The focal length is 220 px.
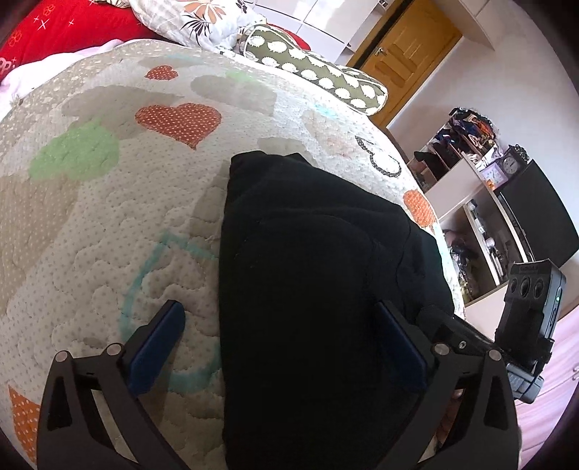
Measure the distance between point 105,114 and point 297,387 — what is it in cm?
27.5

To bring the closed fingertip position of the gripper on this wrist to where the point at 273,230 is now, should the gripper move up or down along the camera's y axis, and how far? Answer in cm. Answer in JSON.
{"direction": "up", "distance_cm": 3.8}

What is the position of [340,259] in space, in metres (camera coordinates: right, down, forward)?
(0.033, 0.012, 0.115)

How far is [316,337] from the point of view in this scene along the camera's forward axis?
0.094 meters

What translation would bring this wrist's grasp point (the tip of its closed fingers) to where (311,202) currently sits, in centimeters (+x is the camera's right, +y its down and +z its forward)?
(2.0, -5.6, 0.3)

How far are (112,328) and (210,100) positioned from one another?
26.0 centimetres

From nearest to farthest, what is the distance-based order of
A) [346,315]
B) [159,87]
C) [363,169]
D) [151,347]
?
1. [151,347]
2. [346,315]
3. [159,87]
4. [363,169]

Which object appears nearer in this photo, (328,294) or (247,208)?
(328,294)

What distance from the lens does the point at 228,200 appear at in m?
0.141

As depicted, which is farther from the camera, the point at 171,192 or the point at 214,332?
the point at 171,192

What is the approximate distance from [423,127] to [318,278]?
2849 millimetres

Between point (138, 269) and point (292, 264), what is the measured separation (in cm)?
8.3

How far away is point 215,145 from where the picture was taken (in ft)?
0.613

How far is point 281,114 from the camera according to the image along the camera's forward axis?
0.278 metres

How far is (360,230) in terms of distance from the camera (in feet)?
0.429

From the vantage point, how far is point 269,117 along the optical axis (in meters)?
0.259

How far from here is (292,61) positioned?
1.335ft

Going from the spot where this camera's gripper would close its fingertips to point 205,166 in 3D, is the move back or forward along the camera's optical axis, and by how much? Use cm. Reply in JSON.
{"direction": "forward", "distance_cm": 3.7}

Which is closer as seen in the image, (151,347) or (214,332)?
(151,347)

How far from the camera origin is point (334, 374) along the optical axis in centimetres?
8.7

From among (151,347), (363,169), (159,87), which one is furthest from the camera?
(363,169)

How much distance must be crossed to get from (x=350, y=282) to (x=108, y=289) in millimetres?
129

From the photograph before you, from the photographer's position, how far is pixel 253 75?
1.106ft

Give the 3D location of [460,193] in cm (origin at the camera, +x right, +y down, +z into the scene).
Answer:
(120.5, -28.9, 109.7)

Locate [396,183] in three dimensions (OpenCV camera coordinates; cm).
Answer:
(18.4, -8.4, 30.9)

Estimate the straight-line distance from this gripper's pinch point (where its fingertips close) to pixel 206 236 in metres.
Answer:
0.057

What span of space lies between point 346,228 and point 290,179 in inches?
1.88
